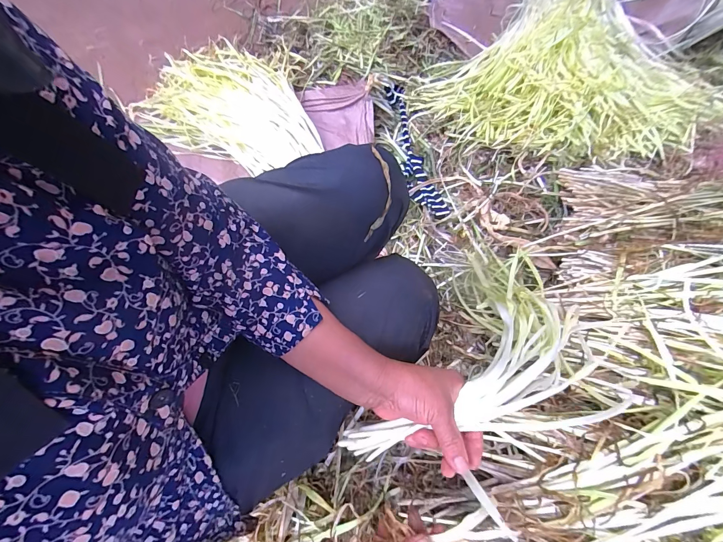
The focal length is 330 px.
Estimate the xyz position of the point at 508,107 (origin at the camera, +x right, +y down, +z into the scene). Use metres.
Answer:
(0.327, -0.362, 0.738)

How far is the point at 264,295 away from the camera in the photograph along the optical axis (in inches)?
11.53

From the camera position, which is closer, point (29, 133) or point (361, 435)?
point (29, 133)

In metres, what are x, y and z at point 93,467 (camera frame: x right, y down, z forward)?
(-0.145, 0.107, 0.180)

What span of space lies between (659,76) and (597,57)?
5.97 inches

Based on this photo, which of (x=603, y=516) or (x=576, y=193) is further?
(x=576, y=193)

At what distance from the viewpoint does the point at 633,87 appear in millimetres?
695

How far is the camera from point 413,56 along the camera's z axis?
2.922ft

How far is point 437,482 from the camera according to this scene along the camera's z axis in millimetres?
485

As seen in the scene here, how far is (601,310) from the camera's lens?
1.560ft

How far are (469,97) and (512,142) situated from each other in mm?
143

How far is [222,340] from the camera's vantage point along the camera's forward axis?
334 mm

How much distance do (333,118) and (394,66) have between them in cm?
25.5

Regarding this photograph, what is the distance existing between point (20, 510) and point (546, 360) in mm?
384

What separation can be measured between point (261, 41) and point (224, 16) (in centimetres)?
17.9

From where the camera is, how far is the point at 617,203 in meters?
0.596

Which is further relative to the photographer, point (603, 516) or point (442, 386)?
point (603, 516)

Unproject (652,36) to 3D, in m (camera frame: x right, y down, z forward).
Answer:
(0.687, -0.553, 0.785)

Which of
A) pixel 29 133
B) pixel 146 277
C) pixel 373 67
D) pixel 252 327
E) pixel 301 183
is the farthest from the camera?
pixel 373 67

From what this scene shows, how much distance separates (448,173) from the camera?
742mm

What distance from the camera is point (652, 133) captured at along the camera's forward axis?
68.5 centimetres

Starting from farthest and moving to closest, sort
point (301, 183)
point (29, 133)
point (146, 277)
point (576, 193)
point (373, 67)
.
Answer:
point (373, 67), point (576, 193), point (301, 183), point (146, 277), point (29, 133)

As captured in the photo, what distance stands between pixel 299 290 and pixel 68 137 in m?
0.185
